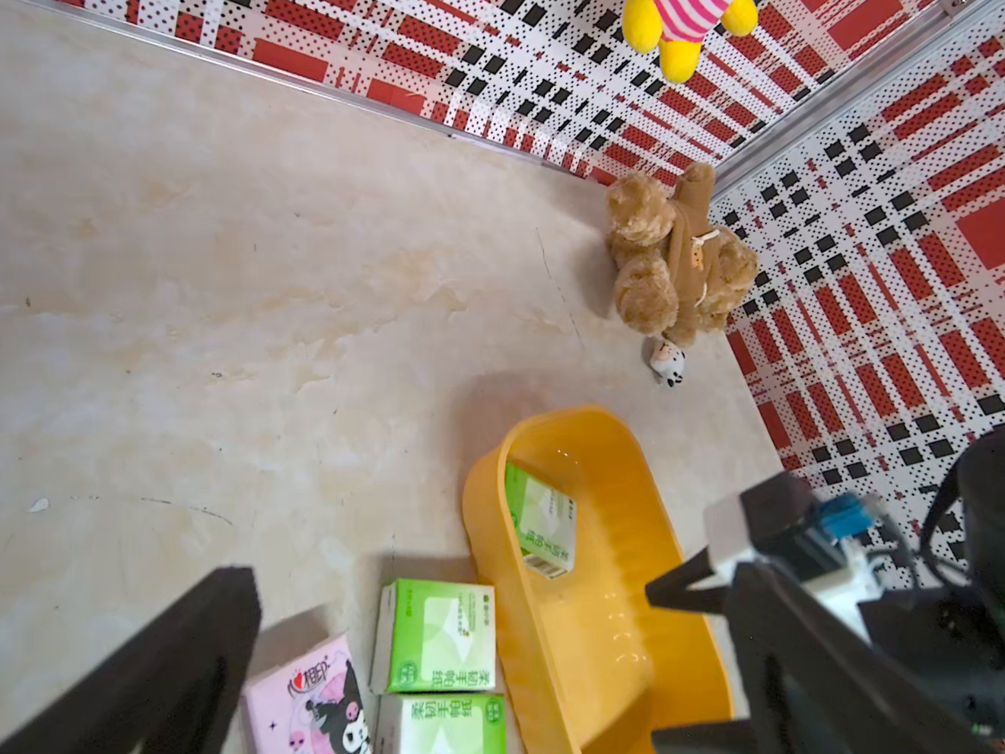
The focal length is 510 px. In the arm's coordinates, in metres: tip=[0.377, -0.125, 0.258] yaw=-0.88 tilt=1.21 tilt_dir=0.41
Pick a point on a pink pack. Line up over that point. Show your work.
Pink pack: at (308, 723)
Spot straight below the gripper: (199, 668)
Gap right in the image ≈ 0.053 m
Gap up in the image ≈ -0.021 m
Image right, in the arm's axes = (cos(yaw), sin(yaw)) = (cos(-0.88), sin(-0.88)) = (0.637, -0.771)
Image up, in the arm's axes = (-sin(yaw), cos(yaw)) = (0.771, 0.637)
Move = gap right × image right + gap up × image up = 0.053 × (0.637, -0.771) + (-0.021) × (0.771, 0.637) = (0.018, -0.054) m
Target = tip + move = (0.377, -0.125) + (0.018, -0.054) = (0.395, -0.179) m
Length of the move = √(0.018² + (-0.054)²) = 0.057 m
Lined up before the move (within 0.02 m)? 0.057 ≥ 0.02, so no
